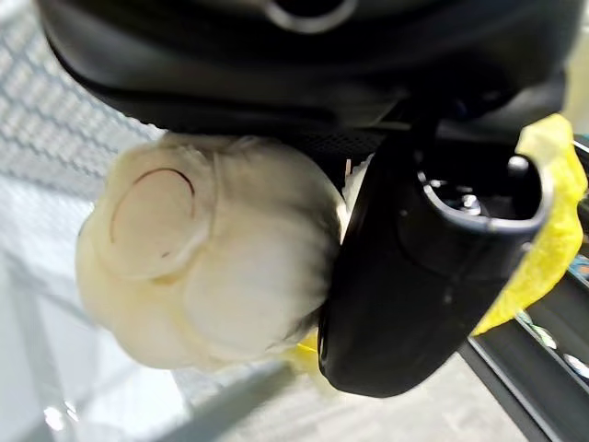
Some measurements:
Prompt: the depth at the surface at (195, 222) in inches? Roughly is fine.
Response: I'd say 3 inches.

Prompt: Tell me how far into the scene the surface at (261, 337) sits, measured from the camera. [inches] Roughly is fine.
Response: Close to 3 inches.

Prompt: Find the distance between the surface at (230, 273) and the surface at (438, 290). [inches] Roughly is fine.
Response: Estimated: 2 inches.

Prompt: Let me know the depth of the surface at (151, 71). [inches] Roughly is fine.
Response: Approximately 2 inches.

